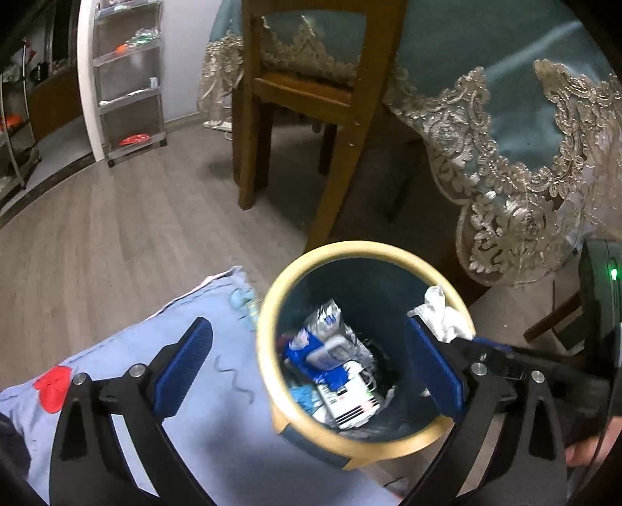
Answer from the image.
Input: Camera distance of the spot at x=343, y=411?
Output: 32.2cm.
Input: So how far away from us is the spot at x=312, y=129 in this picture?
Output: 126.1cm.
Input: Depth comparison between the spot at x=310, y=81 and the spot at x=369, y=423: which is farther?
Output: The spot at x=310, y=81.
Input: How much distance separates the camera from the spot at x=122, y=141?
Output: 83.0cm.
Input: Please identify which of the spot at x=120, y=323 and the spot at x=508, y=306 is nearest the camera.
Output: The spot at x=120, y=323.
